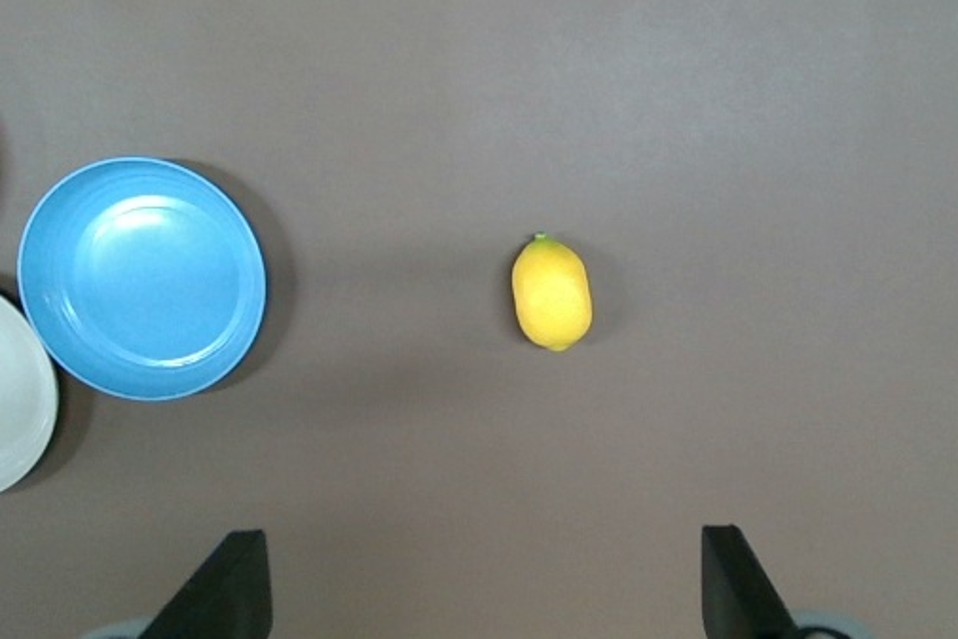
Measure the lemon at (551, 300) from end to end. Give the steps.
Physical span ~ 9.0 cm
Opposite edges: (541, 235), (560, 349)
Apparent span = sqrt((560 - 541)**2 + (349 - 235)**2) = 116 px
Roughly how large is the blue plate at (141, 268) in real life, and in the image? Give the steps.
Physical span ~ 19.7 cm
Opposite edges: (19, 278), (264, 278)
Apparent span = 264 - 19 = 245 px
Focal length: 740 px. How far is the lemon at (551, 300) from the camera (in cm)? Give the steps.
Depth = focal length * physical span / apparent span = 740 * 9.0 / 116 = 57.4 cm
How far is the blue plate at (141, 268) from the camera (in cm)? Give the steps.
Depth = focal length * physical span / apparent span = 740 * 19.7 / 245 = 59.5 cm
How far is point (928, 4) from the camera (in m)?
0.577
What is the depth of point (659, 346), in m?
0.618
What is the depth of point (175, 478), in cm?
63.6
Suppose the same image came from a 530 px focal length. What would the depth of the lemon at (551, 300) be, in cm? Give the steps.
Depth = focal length * physical span / apparent span = 530 * 9.0 / 116 = 41.1 cm
